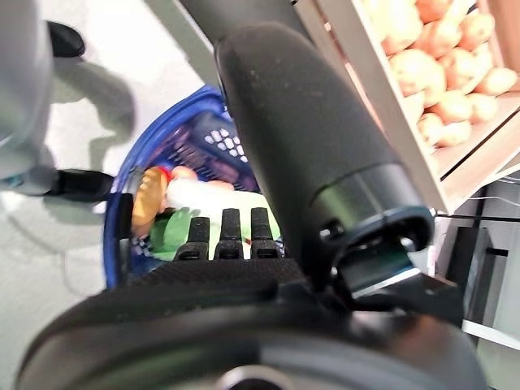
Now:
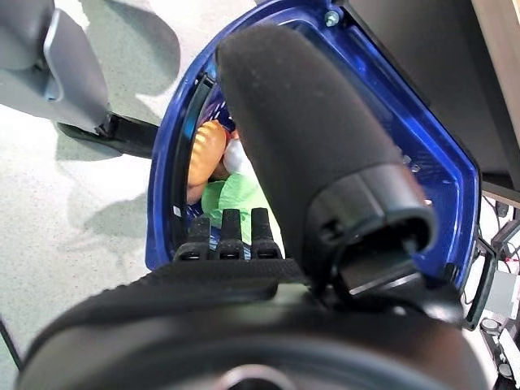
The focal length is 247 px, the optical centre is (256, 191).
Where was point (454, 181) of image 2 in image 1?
hidden
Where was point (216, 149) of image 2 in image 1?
[159, 190]
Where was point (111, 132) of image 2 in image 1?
[60, 188]
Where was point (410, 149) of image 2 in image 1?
hidden
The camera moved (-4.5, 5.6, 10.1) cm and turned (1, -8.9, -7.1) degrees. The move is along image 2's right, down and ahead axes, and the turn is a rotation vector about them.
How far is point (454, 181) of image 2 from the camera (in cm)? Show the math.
In image 1: hidden, so can't triangulate
Estimated depth ≈ 36.4 cm
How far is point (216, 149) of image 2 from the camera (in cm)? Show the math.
In image 1: (159, 190)
Lens distortion: small
Without the rotation = (159, 190) rotated by (-1, 8.9, 7.1) degrees = (202, 185)
Shift in y = 185 - 149 = 36 px
Pixels from centre = 185 - 191 = -6 px
Depth = (focal length × move down - pixels from centre × move ahead) / shift = (247 × 5.6 - (-6) × 10.1) / 36 = (1383.2 - (-60.6)) / 36 = 1443.8 / 36 = 40.1 cm
